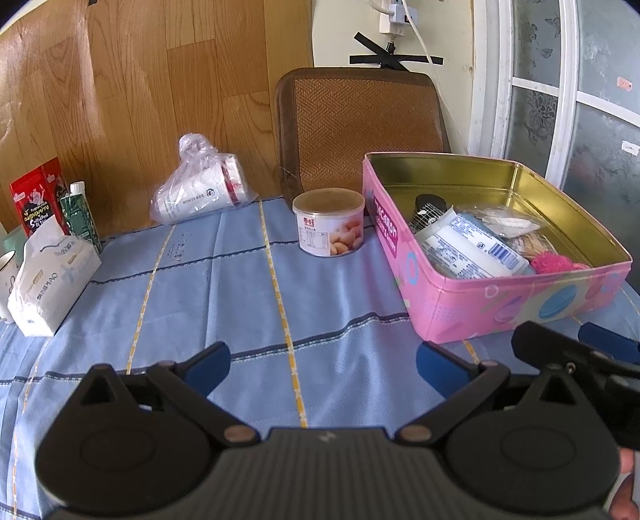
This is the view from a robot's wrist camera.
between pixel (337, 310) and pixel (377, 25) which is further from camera That's pixel (377, 25).
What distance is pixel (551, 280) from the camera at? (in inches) That's 8.0 inches.
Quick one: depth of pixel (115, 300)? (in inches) 11.7 inches, roughly.
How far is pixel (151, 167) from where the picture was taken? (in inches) The camera is 18.4 inches from pixel (151, 167).
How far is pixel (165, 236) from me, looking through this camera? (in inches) It's 16.6 inches away.
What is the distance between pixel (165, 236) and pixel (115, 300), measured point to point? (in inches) My estimate is 6.1 inches.
